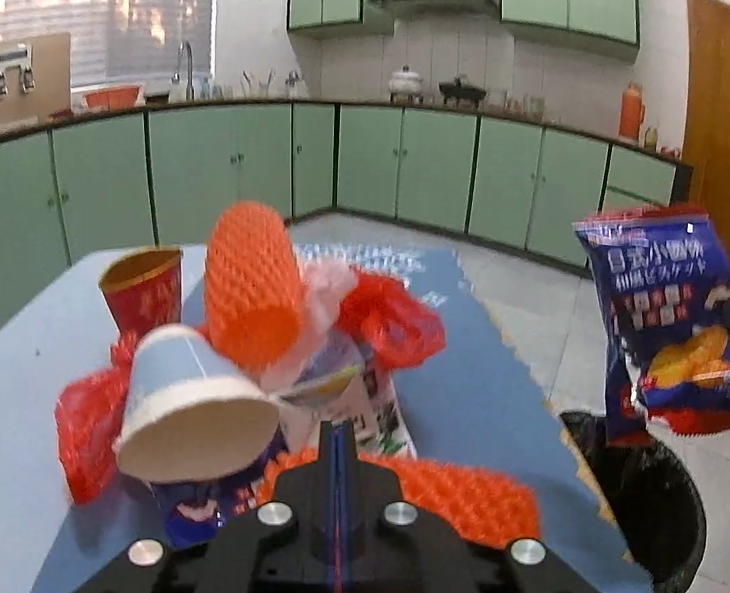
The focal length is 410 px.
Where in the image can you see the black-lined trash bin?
[647,518]

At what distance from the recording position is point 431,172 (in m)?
2.355

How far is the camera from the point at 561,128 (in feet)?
6.095

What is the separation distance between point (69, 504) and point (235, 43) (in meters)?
2.848

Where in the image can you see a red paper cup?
(143,294)

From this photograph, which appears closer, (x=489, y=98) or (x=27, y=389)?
(x=27, y=389)

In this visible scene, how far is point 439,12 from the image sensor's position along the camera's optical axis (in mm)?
2297

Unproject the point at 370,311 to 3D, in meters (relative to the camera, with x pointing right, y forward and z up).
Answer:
(0.003, 0.246, -0.009)

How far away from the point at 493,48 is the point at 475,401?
2811mm

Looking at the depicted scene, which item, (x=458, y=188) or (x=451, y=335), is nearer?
(x=451, y=335)

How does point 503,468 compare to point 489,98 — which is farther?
point 489,98

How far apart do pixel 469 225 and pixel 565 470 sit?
2223mm

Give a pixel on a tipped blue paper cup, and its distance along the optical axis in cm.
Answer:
(193,411), 16.0 cm

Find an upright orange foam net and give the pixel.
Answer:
(253, 284)

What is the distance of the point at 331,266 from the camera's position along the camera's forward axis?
0.241 m

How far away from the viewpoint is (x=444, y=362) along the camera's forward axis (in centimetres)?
34.3

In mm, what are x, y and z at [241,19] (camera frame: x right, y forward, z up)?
(-783, 2226, 1906)

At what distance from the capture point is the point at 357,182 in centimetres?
264.9

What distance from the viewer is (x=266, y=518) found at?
7.2cm

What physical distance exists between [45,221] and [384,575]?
1.686m

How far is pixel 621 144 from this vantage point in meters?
1.707
